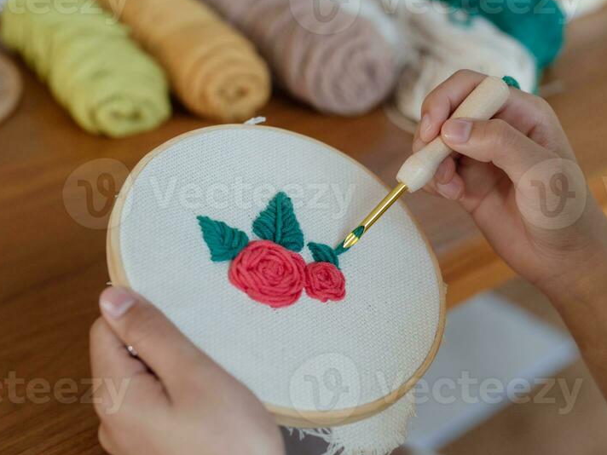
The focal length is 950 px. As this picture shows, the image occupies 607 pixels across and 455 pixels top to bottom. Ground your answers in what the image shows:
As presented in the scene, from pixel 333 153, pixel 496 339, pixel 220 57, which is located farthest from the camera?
pixel 496 339

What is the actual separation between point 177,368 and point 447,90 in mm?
286

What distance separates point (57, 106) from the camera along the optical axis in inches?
36.9

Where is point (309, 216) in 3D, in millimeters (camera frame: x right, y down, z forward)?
(5, -7, 652)

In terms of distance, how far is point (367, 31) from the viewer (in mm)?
897

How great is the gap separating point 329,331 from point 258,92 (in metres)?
0.37

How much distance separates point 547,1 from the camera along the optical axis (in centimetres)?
96

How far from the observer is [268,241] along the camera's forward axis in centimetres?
62

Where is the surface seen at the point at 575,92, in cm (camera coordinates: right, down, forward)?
(29, -14, 99)

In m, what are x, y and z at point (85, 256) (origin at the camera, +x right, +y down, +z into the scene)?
(-0.17, 0.02, 0.75)

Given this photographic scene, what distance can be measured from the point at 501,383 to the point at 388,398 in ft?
3.42

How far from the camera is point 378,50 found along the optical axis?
89 cm

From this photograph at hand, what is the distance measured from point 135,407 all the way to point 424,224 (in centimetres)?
34

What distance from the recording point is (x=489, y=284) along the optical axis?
32.6 inches

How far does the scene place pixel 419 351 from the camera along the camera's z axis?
23.9 inches

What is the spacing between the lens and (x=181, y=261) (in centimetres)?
59

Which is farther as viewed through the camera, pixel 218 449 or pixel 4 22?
pixel 4 22

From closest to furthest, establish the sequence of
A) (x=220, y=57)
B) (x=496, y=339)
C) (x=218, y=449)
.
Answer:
(x=218, y=449) → (x=220, y=57) → (x=496, y=339)

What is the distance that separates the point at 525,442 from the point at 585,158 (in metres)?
0.78

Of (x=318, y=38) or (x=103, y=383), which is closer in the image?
(x=103, y=383)

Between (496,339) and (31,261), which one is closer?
(31,261)

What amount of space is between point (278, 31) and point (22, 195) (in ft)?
0.93

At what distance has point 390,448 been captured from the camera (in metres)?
0.60
